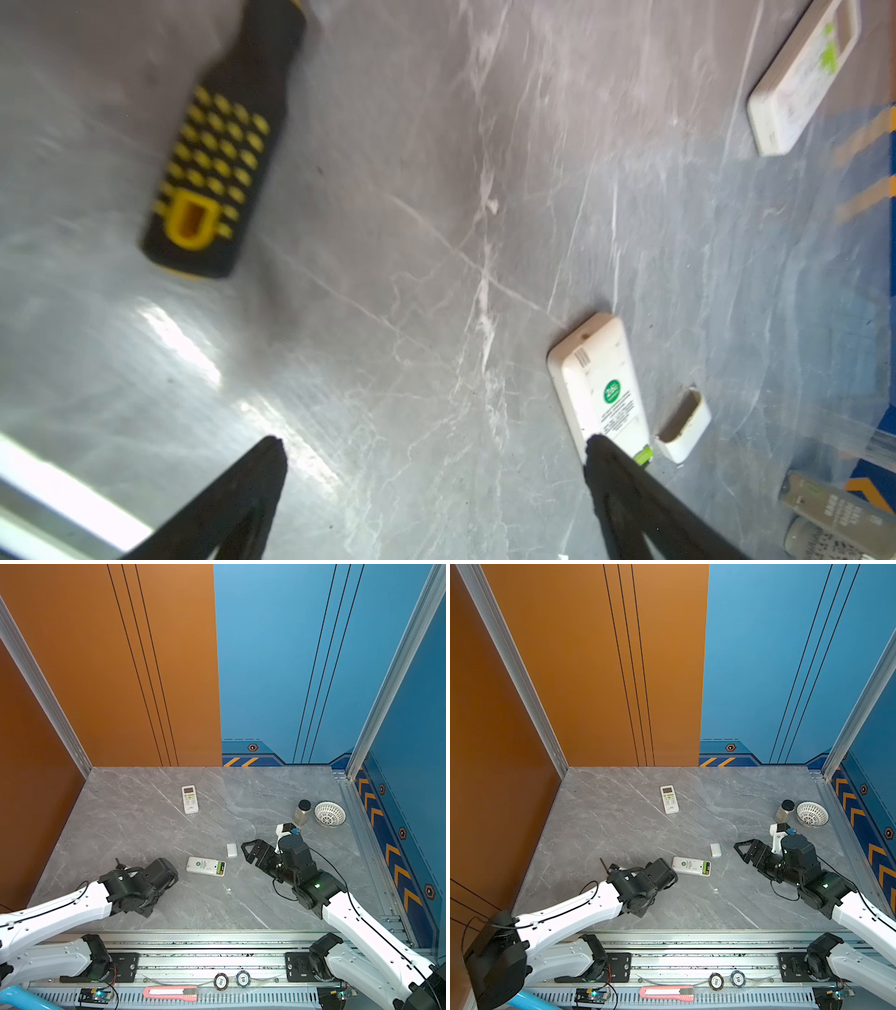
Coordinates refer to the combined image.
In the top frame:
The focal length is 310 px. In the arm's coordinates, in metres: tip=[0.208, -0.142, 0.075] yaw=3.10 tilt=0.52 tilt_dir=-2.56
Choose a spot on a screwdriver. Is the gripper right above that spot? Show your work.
Screwdriver: pixel (218, 145)
Going straight down, the gripper lands at: (377, 365)
Error right in the picture ≈ -0.053 m
Error up in the picture ≈ 0.086 m
Picture right, in the arm's axes = (cos(yaw), sin(yaw)) = (cos(3.10), sin(3.10)) = (-0.999, 0.042)
Picture up, in the arm's axes = (-sin(yaw), cos(yaw)) = (-0.042, -0.999)
Move = error right * picture right + error up * picture up = -0.053 * (-0.999, 0.042) + 0.086 * (-0.042, -0.999) = (0.049, -0.088) m
Target = tip + move = (0.208, -0.142) + (0.049, -0.088) = (0.257, -0.230) m
Distance to move = sqrt(0.049^2 + (-0.088)^2) = 0.101 m
Lined up (within 0.02 m)? 0.101 >= 0.02, so no
